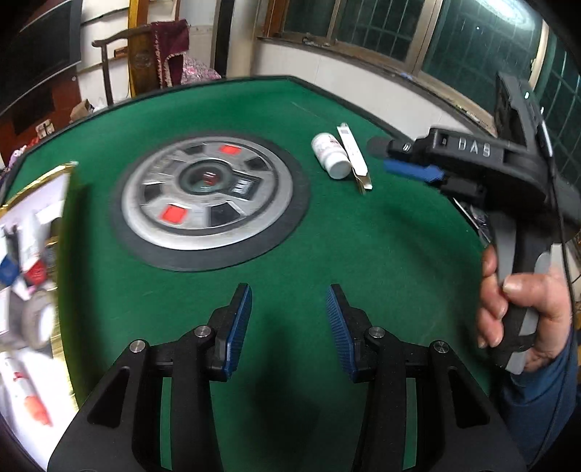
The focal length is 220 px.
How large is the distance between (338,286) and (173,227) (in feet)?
0.499

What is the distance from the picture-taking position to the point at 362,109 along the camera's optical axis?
481 millimetres

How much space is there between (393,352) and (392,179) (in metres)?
0.288

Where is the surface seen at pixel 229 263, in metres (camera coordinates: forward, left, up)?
(0.173, 0.046, -0.020)

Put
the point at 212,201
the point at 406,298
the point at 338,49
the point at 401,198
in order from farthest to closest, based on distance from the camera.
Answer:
the point at 338,49, the point at 401,198, the point at 212,201, the point at 406,298

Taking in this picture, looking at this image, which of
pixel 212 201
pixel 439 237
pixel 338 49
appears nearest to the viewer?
pixel 212 201

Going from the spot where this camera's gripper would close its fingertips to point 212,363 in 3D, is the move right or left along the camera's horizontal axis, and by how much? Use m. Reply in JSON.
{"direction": "left", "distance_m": 0.026}

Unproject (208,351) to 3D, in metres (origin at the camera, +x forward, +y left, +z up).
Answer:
(0.070, 0.029, -0.041)

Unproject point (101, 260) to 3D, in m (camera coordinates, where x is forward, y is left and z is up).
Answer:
(0.148, 0.166, -0.021)

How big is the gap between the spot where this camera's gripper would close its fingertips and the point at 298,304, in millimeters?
35

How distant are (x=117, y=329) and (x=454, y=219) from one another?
1.372 ft

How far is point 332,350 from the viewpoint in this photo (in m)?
0.143

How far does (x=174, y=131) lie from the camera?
0.289m

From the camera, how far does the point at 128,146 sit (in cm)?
25.5

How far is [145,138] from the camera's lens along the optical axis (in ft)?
0.890

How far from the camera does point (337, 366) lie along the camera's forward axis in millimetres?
136

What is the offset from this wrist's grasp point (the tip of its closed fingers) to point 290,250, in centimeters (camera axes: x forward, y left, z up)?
(6.0, -0.3, 2.4)

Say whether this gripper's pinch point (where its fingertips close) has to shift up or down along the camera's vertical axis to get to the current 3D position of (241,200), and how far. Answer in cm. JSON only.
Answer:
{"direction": "up", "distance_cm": 7.1}

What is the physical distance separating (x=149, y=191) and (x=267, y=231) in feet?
0.455

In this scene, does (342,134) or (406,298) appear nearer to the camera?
(406,298)

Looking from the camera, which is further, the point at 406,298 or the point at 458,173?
the point at 406,298

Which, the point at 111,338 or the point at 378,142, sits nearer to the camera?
the point at 111,338

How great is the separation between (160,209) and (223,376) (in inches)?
7.12

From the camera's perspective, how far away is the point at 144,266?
15.6cm

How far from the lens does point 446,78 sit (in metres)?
0.707

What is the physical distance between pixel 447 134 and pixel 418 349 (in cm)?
11.1

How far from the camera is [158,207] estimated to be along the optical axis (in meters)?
0.194
